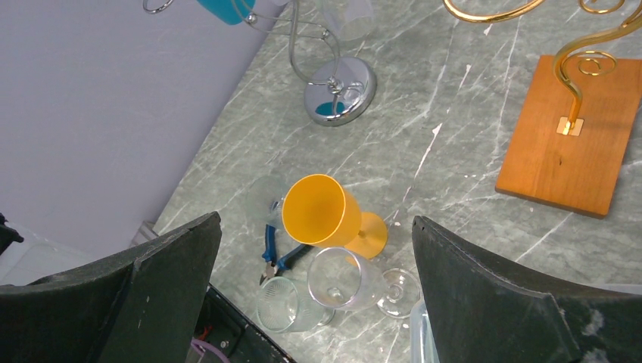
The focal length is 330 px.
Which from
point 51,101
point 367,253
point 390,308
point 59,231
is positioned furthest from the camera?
point 59,231

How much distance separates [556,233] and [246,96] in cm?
65.4

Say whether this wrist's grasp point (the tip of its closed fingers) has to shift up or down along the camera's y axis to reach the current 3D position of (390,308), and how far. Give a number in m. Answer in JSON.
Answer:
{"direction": "down", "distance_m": 0.162}

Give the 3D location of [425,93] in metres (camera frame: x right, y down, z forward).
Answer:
(0.168, -0.147, 0.556)

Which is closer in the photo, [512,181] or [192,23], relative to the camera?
[512,181]

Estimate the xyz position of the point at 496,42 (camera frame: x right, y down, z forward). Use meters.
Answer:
(0.277, -0.224, 0.532)

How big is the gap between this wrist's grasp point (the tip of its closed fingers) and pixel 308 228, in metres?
0.271

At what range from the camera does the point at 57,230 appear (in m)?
0.638

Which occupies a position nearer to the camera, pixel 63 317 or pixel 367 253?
pixel 63 317

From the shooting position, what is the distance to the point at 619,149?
0.389 meters

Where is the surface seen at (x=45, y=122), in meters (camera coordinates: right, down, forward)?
(-0.489, -0.099, 0.565)

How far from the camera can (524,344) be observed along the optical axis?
64 mm

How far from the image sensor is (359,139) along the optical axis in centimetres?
58.3

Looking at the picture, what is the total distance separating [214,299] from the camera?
1.952 feet

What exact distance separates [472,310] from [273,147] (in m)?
0.612

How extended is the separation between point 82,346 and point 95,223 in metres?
0.762

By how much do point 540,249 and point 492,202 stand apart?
81mm

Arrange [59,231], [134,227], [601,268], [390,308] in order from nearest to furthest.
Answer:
1. [601,268]
2. [390,308]
3. [59,231]
4. [134,227]

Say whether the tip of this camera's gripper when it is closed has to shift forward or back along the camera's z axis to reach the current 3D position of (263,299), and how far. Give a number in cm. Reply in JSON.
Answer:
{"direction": "forward", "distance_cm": 29.2}

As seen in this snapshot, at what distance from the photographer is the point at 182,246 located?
110 mm

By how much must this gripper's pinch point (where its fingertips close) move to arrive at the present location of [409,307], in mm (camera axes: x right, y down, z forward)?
(119, 157, 301)

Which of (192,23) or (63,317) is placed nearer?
(63,317)

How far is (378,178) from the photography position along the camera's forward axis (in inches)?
21.23

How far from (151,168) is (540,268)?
29.57 inches

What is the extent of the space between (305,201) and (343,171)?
17.2 cm

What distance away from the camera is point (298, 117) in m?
0.668

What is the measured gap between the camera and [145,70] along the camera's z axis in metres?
0.656
